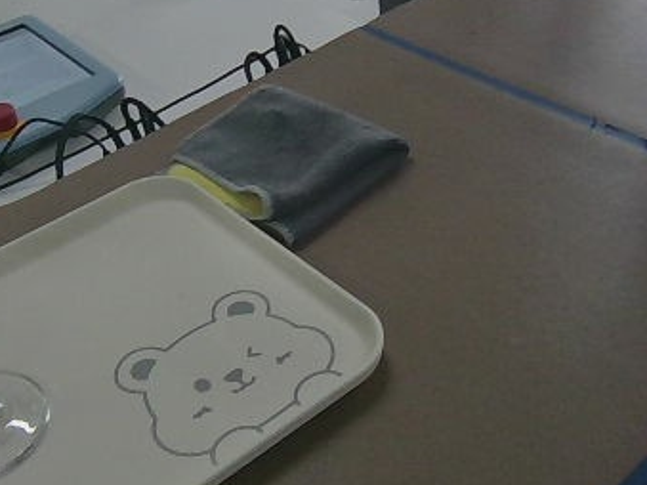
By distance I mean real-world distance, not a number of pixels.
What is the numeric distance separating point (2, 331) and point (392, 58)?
1.171 feet

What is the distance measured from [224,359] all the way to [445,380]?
11.2 centimetres

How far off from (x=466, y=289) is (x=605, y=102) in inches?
8.35

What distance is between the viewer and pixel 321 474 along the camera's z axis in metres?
0.39

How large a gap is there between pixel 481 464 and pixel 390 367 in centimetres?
7.1

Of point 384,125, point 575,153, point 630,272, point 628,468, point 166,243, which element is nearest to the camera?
point 628,468

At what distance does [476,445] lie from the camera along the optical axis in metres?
0.40

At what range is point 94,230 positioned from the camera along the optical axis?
0.54 m

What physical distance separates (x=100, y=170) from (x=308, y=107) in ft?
0.48

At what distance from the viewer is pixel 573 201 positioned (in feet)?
1.73

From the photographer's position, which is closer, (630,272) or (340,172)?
(630,272)

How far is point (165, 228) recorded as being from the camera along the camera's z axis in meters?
0.54

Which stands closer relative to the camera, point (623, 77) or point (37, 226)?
point (37, 226)

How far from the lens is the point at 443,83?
645mm

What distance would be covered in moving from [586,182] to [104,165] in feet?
1.03

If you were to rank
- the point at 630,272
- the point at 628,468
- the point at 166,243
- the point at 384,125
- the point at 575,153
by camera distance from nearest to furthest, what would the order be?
1. the point at 628,468
2. the point at 630,272
3. the point at 166,243
4. the point at 575,153
5. the point at 384,125

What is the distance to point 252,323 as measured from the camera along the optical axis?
47.0 cm

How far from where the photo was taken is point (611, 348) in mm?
437

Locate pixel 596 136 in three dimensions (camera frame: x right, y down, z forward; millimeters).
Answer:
(176, -68, 578)

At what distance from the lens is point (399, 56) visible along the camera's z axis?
68.3 cm

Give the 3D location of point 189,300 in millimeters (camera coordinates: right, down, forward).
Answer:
(-74, 32, 487)

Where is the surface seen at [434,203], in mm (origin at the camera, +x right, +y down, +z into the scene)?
(67, -24, 540)

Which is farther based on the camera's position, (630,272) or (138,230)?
(138,230)
